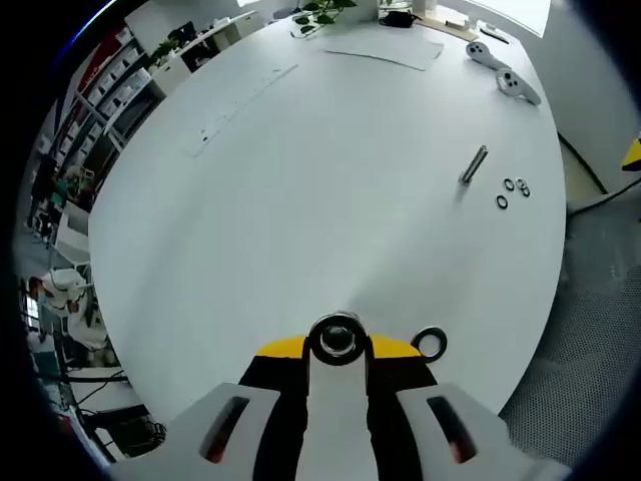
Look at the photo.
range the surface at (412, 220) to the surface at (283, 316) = 0.16 m.
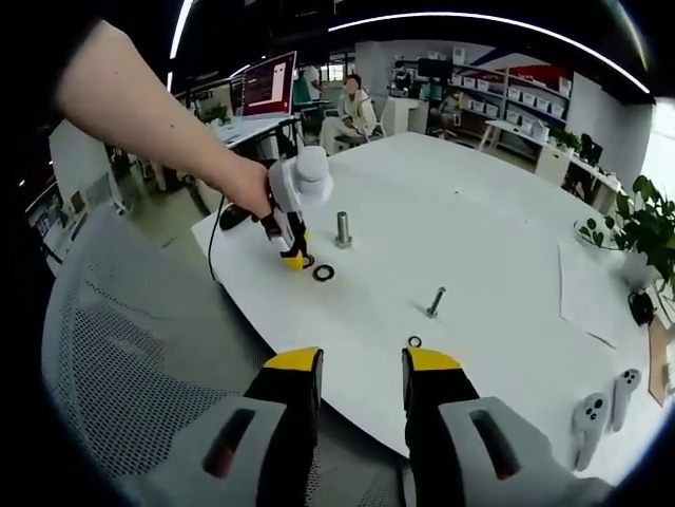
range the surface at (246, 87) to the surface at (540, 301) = 1.21 m.
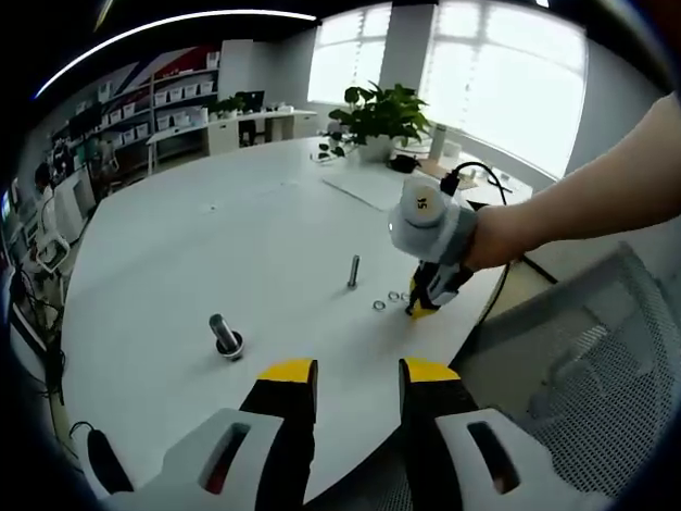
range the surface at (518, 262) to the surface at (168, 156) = 6.31 m.
